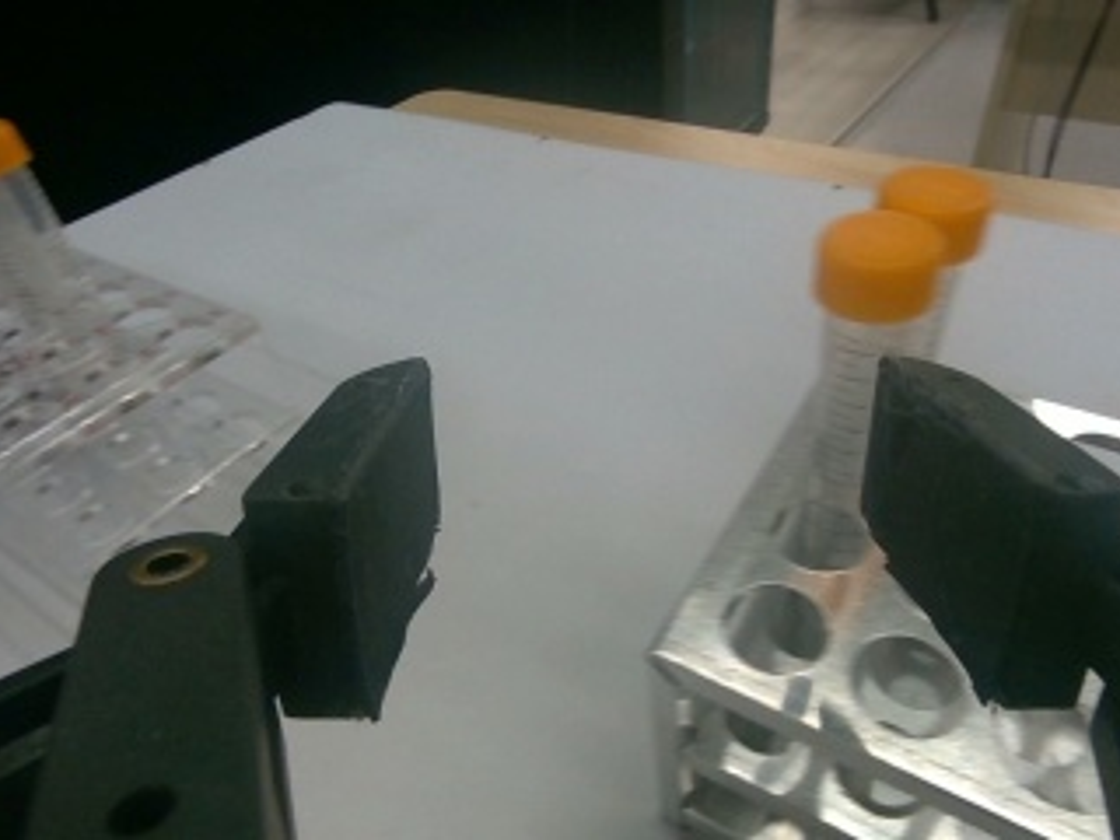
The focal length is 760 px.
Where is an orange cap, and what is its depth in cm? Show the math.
Position in the image: (883, 246)
Endpoints: (817, 266), (939, 266)
Size in pixels = 939 - 817 = 122 px
Actual size ≈ 1.9 cm
Distance from the camera = focal length * actual size / size in pixels = 760 * 1.9 / 122 = 11.8 cm
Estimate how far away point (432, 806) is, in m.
0.19
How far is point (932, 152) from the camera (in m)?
2.08
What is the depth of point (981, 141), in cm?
145.9
